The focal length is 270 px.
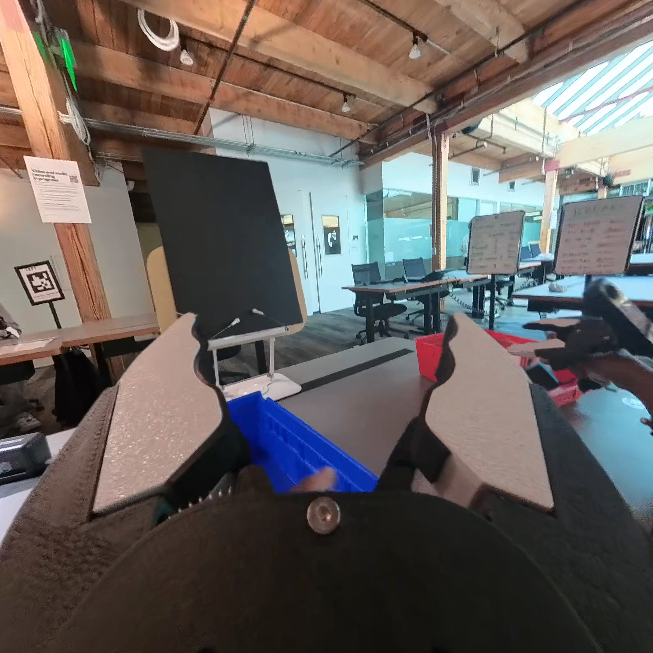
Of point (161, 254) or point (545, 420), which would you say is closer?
point (545, 420)

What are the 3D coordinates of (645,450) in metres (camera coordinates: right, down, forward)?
(0.486, 0.189, 0.418)

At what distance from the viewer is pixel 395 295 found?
2.77 metres

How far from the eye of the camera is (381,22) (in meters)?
2.92

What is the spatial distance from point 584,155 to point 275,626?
24.161ft

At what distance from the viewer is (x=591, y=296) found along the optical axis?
392mm

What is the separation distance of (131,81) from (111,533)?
15.591 feet

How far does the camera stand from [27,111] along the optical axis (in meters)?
1.89

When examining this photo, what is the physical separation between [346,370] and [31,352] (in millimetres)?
1548

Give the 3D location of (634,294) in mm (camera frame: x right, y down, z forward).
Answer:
(1607, -166, 1430)

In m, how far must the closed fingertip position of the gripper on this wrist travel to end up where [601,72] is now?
6.55

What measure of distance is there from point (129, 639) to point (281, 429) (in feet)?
1.31

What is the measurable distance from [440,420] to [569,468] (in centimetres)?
2.7

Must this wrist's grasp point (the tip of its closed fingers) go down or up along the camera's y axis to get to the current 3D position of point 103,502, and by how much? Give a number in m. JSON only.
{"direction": "down", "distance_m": 0.045}

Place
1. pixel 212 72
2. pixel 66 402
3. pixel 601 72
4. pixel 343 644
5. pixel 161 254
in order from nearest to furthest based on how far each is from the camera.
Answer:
pixel 343 644 < pixel 161 254 < pixel 66 402 < pixel 212 72 < pixel 601 72

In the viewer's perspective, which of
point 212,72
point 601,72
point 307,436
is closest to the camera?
point 307,436

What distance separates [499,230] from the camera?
58.35 inches

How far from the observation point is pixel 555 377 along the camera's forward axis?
1.787ft

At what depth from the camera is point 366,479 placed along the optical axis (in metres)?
0.28

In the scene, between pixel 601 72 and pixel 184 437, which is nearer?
pixel 184 437

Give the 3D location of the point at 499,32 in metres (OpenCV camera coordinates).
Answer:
(1.804, -3.073, 2.864)

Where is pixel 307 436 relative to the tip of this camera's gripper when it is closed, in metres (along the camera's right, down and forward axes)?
(-0.025, 0.156, 0.220)

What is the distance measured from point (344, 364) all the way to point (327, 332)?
3354 mm

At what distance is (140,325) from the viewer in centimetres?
173.1

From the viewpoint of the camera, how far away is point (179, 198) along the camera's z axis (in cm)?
60.8

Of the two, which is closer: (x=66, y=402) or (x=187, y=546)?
(x=187, y=546)

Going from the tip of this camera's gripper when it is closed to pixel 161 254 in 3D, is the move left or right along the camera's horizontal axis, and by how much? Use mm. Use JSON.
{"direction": "left", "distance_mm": 347}
